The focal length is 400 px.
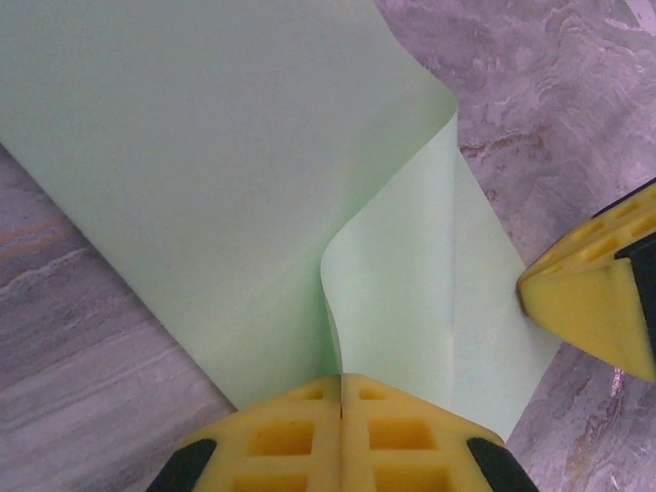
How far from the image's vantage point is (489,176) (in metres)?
0.14

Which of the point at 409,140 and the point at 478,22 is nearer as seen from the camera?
the point at 409,140

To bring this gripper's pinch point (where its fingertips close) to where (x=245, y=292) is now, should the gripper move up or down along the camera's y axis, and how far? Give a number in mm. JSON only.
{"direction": "up", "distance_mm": 25}

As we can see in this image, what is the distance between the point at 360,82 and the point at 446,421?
8.6 cm

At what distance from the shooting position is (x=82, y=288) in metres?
0.07

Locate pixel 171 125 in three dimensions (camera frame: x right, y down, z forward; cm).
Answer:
(-3.4, -2.5, 8.3)

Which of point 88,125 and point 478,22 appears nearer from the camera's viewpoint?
point 88,125

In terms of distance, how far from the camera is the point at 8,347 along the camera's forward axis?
0.220 feet

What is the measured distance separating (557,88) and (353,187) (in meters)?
0.11

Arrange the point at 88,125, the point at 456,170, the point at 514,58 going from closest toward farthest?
the point at 88,125 → the point at 456,170 → the point at 514,58

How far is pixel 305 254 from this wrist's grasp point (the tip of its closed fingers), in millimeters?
34

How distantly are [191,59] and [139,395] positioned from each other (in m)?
0.07

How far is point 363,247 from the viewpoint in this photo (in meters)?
0.10

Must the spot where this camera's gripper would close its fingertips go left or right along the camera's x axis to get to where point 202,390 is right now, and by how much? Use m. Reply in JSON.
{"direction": "left", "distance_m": 0.028}

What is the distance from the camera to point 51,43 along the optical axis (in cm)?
7.4

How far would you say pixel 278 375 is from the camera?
0.09 meters

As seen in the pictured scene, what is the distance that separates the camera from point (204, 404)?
82mm

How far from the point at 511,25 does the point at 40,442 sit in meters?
0.18

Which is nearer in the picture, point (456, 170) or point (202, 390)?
point (202, 390)

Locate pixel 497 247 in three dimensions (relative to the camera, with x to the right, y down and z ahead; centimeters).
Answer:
(5.5, 0.0, 13.3)

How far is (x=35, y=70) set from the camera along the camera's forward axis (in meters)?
0.07

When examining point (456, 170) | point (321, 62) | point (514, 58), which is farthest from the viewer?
point (514, 58)

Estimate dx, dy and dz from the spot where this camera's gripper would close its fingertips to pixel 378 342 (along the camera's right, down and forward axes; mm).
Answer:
(10, -10, 11)

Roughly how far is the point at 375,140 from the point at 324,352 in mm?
57

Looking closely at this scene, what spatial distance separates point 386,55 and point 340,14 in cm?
1.7

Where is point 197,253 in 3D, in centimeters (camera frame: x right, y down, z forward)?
(-2.8, 0.1, 8.3)

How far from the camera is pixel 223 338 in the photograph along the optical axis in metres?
0.09
